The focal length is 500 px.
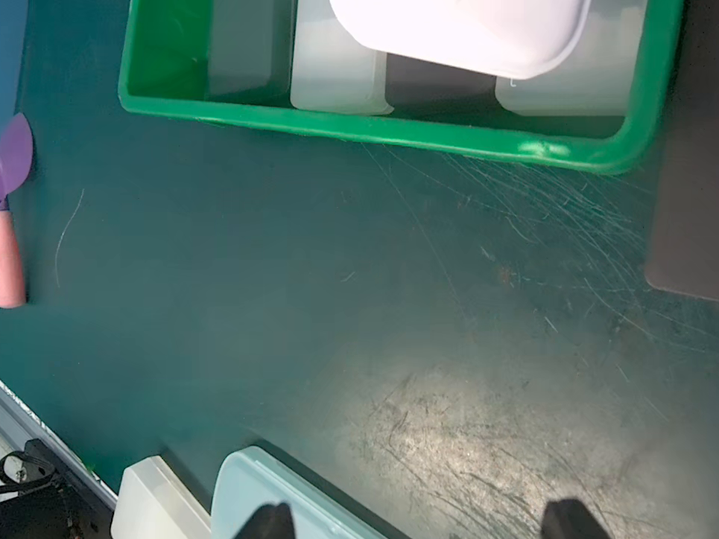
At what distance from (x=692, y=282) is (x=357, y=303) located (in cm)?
19.3

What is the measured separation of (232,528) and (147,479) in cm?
10.2

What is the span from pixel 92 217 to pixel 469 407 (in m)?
0.429

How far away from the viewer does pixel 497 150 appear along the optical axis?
0.204 metres

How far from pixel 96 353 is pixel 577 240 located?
46.7 cm

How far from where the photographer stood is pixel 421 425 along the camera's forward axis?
300 millimetres

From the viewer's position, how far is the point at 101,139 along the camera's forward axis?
1.704 feet

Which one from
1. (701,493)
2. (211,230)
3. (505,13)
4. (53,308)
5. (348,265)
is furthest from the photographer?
(53,308)

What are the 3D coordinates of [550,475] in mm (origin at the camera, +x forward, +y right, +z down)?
(253, 100, 99)

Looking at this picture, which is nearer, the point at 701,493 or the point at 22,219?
the point at 701,493

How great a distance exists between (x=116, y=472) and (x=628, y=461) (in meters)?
0.454

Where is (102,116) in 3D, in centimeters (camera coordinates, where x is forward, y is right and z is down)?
(52.0, -25.1, -14.2)

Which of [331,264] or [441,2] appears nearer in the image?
[441,2]

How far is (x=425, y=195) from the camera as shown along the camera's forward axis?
299 mm

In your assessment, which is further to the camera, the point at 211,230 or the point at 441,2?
the point at 211,230

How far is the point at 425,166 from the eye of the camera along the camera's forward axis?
29.9cm

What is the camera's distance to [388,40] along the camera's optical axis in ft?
0.558

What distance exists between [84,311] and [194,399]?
18.5cm

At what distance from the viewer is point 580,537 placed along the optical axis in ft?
0.260

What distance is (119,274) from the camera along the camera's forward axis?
1.632 ft

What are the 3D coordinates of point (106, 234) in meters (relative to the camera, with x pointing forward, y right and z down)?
(0.512, -0.242, -0.033)

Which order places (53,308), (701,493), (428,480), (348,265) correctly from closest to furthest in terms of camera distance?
(701,493) → (428,480) → (348,265) → (53,308)

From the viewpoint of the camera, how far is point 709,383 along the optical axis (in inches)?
8.28
